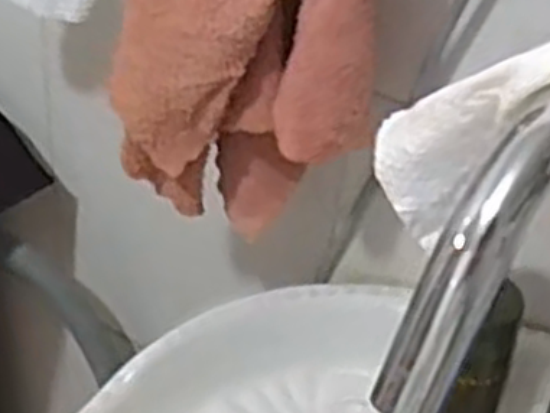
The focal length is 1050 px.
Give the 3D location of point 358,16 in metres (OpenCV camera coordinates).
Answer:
(0.038, -0.086, 0.480)

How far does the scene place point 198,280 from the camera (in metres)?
0.785

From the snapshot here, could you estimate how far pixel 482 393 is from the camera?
557mm

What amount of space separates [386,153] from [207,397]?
305 millimetres

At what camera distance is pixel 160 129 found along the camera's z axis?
51.6 cm

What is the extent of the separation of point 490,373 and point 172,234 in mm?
304

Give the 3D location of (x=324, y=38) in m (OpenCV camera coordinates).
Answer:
(0.022, -0.078, 0.486)

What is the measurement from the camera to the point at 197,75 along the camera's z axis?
497 mm

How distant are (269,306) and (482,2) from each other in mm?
229

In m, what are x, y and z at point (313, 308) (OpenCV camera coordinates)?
(0.024, 0.063, 0.653)

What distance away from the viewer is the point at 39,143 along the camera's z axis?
81.3 cm

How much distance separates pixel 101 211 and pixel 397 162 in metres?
0.465

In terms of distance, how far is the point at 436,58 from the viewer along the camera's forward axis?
55.7 cm

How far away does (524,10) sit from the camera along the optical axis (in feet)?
1.733

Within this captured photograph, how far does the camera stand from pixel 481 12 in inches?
21.19

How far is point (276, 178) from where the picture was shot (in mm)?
579
